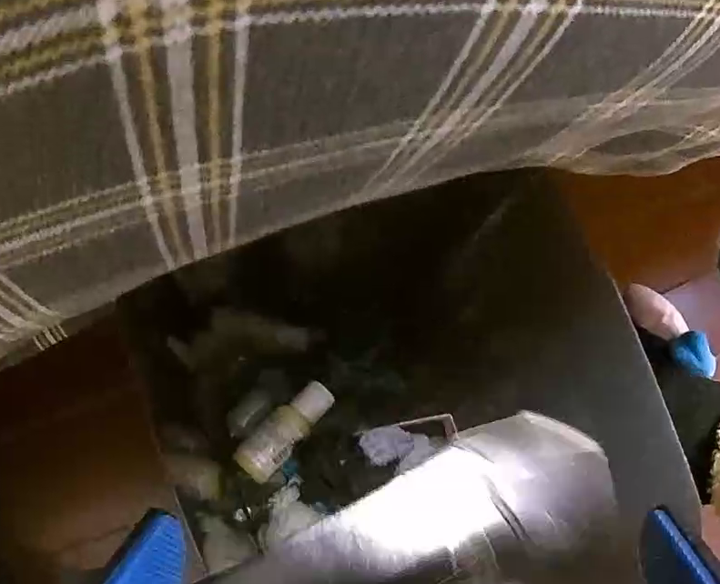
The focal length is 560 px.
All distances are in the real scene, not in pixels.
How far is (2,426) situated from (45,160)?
1.243ft

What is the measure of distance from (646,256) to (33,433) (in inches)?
21.31

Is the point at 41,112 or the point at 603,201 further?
the point at 603,201

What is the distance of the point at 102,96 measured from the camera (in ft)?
0.171

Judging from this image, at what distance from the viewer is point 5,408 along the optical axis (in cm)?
34.5

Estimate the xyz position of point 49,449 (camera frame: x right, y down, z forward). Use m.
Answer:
(-0.225, 0.105, 0.346)

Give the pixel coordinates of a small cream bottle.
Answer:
(280, 428)

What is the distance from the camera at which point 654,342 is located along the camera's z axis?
40.5 cm

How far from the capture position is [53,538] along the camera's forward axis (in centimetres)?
32.7

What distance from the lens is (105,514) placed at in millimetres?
344

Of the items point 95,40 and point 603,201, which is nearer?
point 95,40

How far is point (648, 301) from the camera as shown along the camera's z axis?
43.2cm

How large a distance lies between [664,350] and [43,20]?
1.486 feet

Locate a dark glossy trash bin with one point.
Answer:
[633, 357]

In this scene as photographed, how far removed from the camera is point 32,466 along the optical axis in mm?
339

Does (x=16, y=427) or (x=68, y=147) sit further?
(x=16, y=427)

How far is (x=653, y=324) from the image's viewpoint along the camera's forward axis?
1.373ft

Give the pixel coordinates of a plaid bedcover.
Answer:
(231,42)

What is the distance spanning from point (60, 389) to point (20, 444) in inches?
2.03

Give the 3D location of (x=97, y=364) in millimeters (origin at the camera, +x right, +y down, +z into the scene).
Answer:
(-190, 47, 371)
